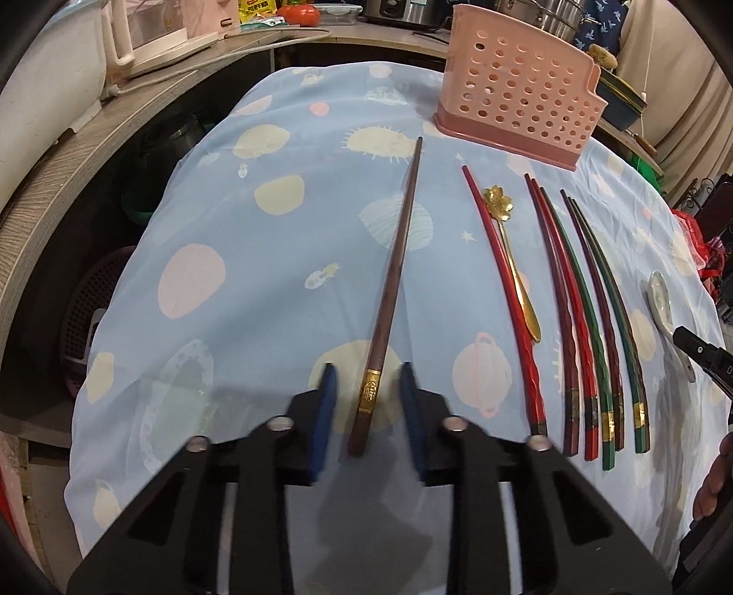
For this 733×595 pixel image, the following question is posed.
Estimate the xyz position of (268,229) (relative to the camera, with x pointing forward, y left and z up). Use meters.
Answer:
(0.159, 0.059, 0.041)

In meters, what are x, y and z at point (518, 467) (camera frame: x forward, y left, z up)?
(0.062, -0.044, -0.049)

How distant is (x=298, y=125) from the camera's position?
0.222 metres

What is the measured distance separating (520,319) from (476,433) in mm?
97

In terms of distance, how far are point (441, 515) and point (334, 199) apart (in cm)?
18.8

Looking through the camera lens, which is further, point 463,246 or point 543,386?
point 463,246

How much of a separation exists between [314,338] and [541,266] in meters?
0.158

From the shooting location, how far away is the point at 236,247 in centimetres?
15.1

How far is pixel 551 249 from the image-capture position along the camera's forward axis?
0.176 m

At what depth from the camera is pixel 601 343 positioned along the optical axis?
5.54 inches

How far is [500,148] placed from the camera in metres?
0.240

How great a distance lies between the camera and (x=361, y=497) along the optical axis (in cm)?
10.0

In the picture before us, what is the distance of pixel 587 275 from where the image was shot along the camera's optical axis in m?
0.172

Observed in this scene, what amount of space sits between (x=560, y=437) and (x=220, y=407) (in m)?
0.177

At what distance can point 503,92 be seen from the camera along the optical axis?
19.3 cm

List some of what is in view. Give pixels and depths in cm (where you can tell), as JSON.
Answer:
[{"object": "pink perforated utensil holder", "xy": [517, 95], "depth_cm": 19.1}, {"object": "brown chopstick", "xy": [393, 284], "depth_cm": 15.0}, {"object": "wooden counter", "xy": [60, 179]}, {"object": "white kettle", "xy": [57, 84]}, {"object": "red chopstick", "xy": [509, 287], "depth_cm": 15.7}]

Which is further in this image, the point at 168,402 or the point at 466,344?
the point at 466,344
